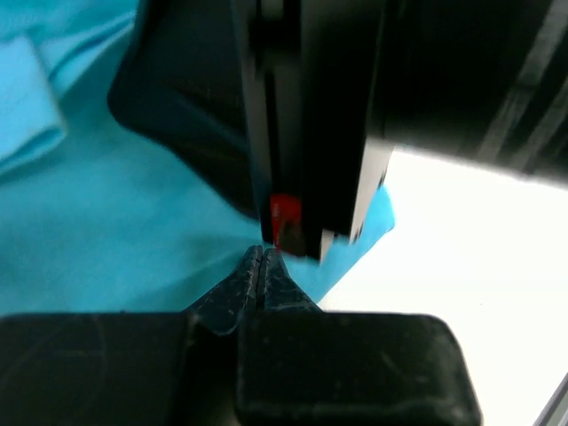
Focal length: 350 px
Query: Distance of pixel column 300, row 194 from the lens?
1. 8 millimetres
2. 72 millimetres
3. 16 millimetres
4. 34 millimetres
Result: 2
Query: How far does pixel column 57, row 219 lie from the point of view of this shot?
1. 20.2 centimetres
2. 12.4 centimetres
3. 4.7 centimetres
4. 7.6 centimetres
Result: 2
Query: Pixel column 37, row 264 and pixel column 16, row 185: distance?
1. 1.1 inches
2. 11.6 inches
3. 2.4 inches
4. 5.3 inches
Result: 1
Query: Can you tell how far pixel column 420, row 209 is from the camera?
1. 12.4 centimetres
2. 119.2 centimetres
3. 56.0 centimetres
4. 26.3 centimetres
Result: 4
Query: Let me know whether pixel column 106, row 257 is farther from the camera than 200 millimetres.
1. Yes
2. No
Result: 2
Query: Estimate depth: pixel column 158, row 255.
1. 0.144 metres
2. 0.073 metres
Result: 1
